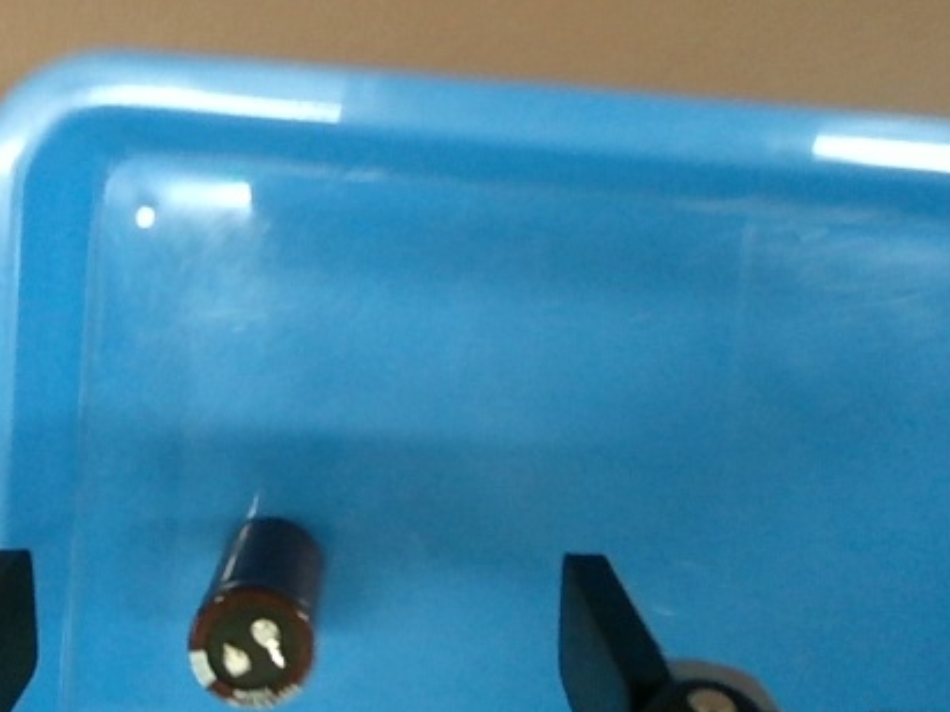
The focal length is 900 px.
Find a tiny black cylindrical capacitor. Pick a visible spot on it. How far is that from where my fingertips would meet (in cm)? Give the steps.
Where the fingertips would meet: at (297, 603), depth ≈ 16.4 cm
Tiny black cylindrical capacitor: at (250, 646), depth ≈ 20.1 cm
Ahead = object depth - fingertip depth = 20.1 - 16.4 = 3.7 cm
Right of the fingertips ≈ -1.3 cm
Down from the fingertips ≈ 2.4 cm
Distance = sqrt(ahead^2 + right^2 + down^2) = sqrt(3.7^2 + (-1.3)^2 + 2.4^2) = 4.6 cm
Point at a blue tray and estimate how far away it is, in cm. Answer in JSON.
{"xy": [480, 330], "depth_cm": 24.4}
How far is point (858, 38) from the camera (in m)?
0.237
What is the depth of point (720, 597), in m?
0.250
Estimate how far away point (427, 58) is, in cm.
24.1
